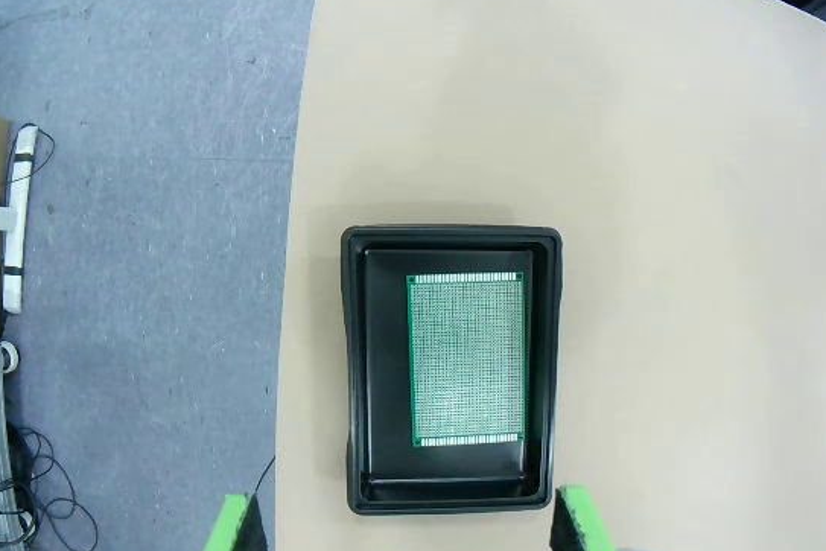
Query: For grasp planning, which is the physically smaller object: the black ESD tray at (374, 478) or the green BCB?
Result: The green BCB
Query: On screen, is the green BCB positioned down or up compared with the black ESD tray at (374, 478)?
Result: Up
